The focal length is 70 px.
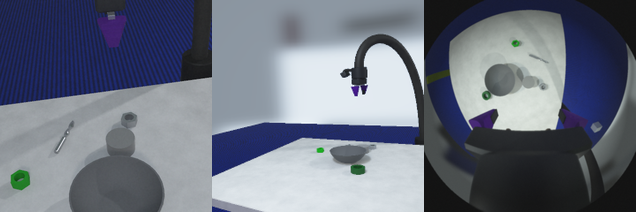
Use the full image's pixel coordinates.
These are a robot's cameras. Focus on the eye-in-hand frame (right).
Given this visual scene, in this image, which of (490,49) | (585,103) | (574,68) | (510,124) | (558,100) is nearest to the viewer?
(490,49)

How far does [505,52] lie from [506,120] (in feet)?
1.357

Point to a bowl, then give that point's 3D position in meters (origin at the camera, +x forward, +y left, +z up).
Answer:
(499, 80), at (0.326, 0.153, 0.132)

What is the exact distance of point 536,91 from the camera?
0.371 metres

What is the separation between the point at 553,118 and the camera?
0.468 meters

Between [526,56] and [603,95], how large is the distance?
6.937ft

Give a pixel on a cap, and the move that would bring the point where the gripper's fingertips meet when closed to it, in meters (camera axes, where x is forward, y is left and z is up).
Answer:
(528, 82), offset (0.208, 0.005, 0.118)

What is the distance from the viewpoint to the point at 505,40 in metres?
0.228

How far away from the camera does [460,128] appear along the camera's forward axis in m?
1.522

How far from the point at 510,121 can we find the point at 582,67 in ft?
4.466

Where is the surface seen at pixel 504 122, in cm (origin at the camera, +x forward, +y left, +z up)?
(46.9, 17.5, -11.7)

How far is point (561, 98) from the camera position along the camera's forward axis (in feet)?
1.303

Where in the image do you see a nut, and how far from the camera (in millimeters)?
[543, 88], 356 millimeters

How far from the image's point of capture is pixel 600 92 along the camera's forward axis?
110.7 centimetres

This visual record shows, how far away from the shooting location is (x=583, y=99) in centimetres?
119.3

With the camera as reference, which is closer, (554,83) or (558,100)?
(554,83)

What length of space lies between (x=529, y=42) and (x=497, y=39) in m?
0.167

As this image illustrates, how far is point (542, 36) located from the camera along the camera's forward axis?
22.5cm

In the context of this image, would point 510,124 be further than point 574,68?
No

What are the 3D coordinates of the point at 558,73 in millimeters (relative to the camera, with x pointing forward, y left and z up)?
(324, -146, 169)
